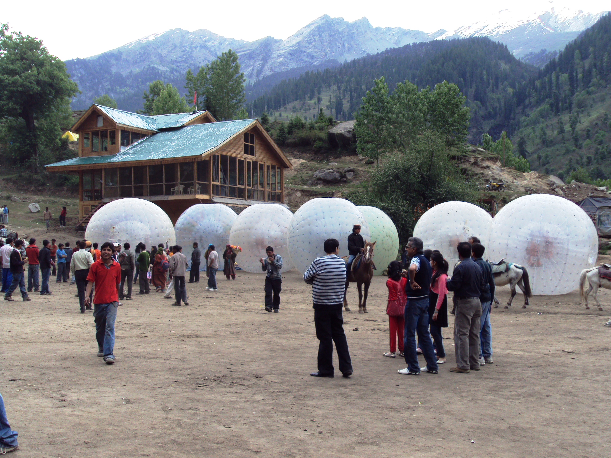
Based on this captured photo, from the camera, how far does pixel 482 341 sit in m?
7.95

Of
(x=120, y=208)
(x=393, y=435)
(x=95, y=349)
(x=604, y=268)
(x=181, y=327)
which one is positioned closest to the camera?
(x=393, y=435)

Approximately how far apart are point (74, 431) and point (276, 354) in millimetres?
3790

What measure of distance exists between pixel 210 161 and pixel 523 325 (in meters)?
23.1

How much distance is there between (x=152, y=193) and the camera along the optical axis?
32.8 m

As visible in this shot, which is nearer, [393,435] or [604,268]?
[393,435]

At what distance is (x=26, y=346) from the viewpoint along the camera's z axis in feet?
28.0

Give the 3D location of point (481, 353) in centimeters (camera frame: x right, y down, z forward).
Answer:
(265, 187, 795)

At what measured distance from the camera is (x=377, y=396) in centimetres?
611

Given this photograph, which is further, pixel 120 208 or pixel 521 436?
pixel 120 208

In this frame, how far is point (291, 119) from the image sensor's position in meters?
68.2

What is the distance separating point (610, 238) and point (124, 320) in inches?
1182

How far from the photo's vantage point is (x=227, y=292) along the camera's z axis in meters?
16.7

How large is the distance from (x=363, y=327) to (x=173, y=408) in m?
5.82

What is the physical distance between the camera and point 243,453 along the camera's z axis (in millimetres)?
4363

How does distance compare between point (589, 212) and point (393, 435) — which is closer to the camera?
point (393, 435)

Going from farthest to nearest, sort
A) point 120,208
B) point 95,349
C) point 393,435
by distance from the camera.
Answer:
1. point 120,208
2. point 95,349
3. point 393,435

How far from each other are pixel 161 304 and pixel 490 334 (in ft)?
29.2

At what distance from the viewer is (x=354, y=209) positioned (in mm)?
17828

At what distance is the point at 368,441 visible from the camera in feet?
15.4

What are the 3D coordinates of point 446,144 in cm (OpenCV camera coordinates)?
(1323, -796, 4950)

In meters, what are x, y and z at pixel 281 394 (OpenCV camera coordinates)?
(-0.27, 1.90, 6.08)

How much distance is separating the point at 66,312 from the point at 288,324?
561cm
